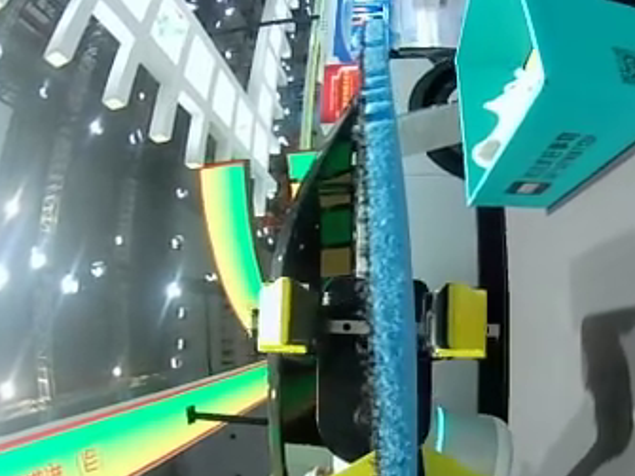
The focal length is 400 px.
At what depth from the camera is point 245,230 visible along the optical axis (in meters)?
6.945

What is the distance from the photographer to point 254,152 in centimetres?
772.8

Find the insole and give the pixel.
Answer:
(372, 152)

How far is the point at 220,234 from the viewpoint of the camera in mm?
6984

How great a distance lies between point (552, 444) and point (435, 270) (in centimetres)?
196.5

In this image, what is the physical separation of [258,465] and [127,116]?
622.9cm

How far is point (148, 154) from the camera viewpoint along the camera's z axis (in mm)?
6352

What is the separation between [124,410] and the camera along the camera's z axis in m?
5.053

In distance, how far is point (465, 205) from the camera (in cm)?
252.2

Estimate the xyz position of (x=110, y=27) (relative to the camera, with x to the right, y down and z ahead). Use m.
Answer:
(-3.419, -3.394, 5.135)

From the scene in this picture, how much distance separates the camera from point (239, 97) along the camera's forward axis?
784.7 cm

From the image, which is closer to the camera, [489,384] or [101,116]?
[489,384]

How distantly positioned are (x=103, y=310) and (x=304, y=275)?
414.2cm

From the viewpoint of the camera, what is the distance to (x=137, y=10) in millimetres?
5493

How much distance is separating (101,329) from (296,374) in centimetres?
412.2

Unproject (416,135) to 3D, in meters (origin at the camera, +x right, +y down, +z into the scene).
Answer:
(0.196, -0.218, 0.805)

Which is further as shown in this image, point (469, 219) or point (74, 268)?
point (74, 268)

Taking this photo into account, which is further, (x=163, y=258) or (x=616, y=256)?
(x=163, y=258)
